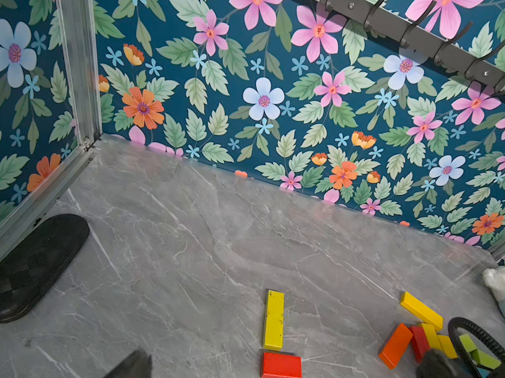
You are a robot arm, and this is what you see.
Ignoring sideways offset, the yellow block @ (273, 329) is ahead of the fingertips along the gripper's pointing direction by 24.7 cm.
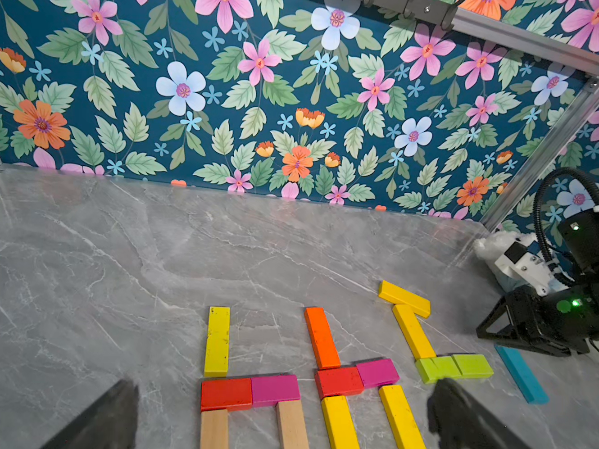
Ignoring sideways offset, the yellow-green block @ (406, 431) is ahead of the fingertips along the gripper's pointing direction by 16.5 cm.
